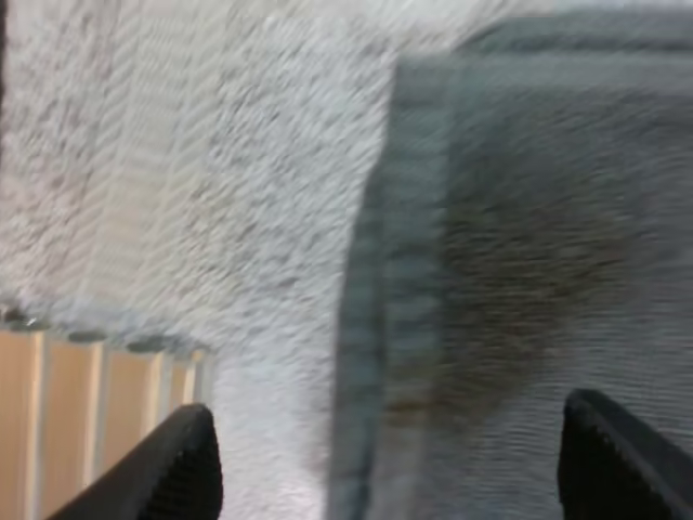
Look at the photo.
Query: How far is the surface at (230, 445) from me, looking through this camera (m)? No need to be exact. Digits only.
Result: 0.20
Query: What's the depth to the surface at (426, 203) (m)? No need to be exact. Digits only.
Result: 0.18
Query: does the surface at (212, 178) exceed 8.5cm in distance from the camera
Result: yes
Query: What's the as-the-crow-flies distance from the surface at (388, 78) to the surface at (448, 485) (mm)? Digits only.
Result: 117
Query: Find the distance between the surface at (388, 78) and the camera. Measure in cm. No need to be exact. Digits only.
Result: 18
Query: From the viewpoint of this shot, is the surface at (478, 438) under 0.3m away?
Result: yes
